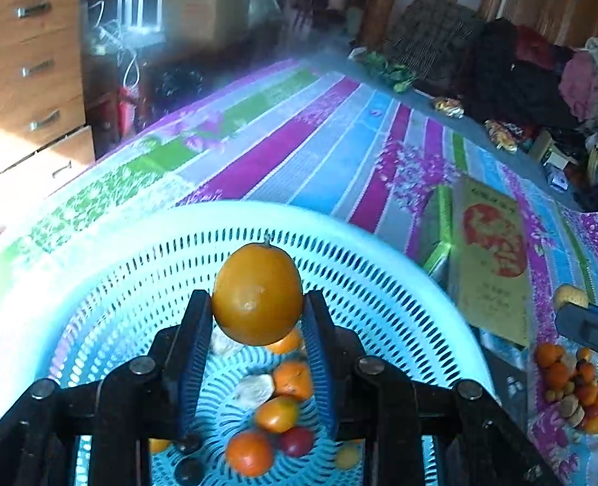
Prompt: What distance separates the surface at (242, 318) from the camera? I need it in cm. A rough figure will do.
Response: It's about 11 cm away.

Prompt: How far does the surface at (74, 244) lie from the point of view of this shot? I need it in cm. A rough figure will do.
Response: Maybe 33 cm.

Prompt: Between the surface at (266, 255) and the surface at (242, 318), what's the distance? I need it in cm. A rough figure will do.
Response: I get 2 cm.

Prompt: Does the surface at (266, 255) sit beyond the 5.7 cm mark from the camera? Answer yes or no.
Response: Yes.

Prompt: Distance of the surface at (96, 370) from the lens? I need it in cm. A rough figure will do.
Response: 22 cm or so.

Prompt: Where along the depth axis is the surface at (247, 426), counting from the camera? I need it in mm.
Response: The surface at (247, 426) sits about 261 mm away.

